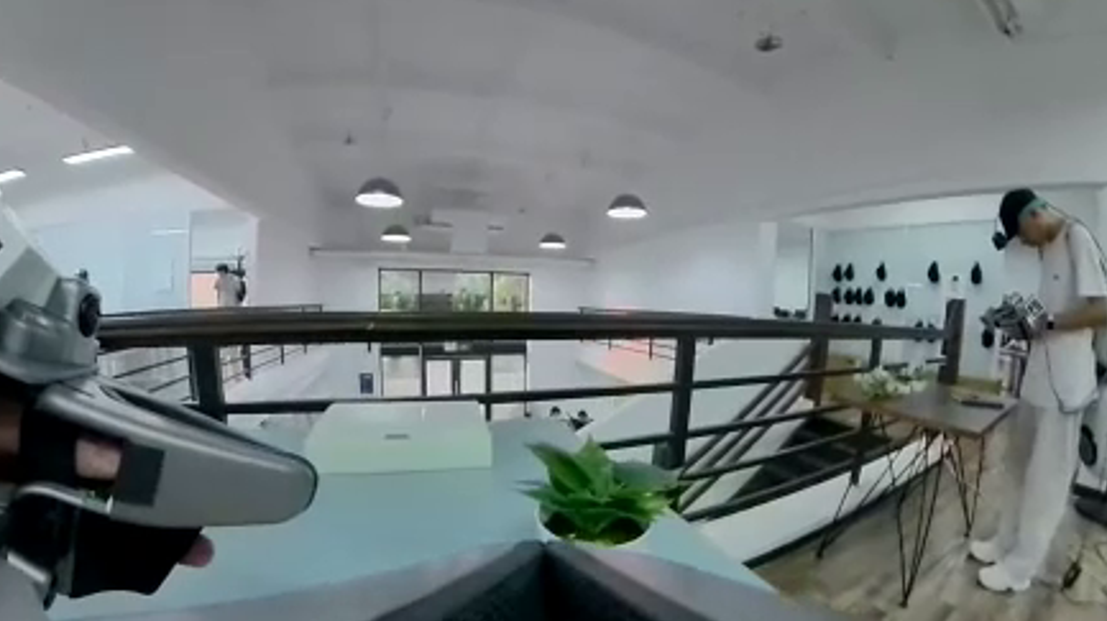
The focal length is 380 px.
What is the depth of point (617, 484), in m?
0.349
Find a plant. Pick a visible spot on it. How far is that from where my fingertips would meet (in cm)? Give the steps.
Where the fingertips would meet: pixel (525, 538), depth ≈ 10.7 cm
Plant: pixel (602, 494), depth ≈ 33.9 cm
Ahead = object depth - fingertip depth = 33.9 - 10.7 = 23.2 cm
Right of the fingertips ≈ 5.5 cm
Down from the fingertips ≈ 7.2 cm
Straight-line distance = √(ahead² + right² + down²) = √(23.2² + 5.5² + 7.2²) = 24.9 cm
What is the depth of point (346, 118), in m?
4.007
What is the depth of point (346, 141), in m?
4.326
